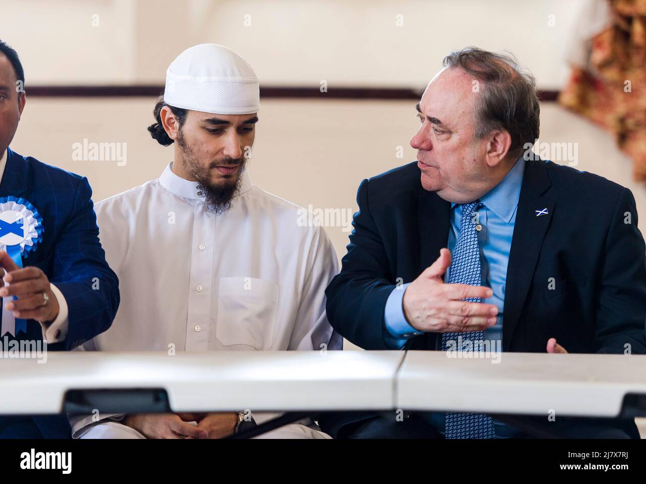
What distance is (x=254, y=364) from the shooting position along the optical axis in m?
1.51

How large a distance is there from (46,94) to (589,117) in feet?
10.5

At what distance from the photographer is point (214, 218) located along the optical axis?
2.56 metres

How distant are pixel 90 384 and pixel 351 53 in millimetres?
3441

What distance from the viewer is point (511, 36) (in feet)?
14.4

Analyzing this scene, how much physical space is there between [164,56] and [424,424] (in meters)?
3.05

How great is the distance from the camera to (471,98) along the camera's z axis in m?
2.31

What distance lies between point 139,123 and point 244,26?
0.86 meters

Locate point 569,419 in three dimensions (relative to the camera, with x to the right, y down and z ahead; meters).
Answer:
(0.64, 0.46, 1.89)

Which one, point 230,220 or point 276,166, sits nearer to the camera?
point 230,220

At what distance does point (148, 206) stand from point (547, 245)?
1342 mm

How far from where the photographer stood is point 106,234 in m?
2.48

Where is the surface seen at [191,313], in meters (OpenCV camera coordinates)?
(-0.44, 0.24, 2.43)

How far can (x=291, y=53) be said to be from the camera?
14.6ft

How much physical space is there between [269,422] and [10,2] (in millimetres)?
3814

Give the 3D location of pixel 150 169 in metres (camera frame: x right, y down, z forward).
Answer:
(-1.01, -0.43, 4.28)

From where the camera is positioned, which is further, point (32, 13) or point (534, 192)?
point (32, 13)

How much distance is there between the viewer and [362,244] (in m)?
2.30

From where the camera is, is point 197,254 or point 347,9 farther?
point 347,9

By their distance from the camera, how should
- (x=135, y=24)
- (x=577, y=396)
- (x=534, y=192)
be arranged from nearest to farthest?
(x=577, y=396) < (x=534, y=192) < (x=135, y=24)

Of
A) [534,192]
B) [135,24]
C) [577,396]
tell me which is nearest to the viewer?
[577,396]

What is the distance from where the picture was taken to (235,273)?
2502mm

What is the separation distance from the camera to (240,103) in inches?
96.8
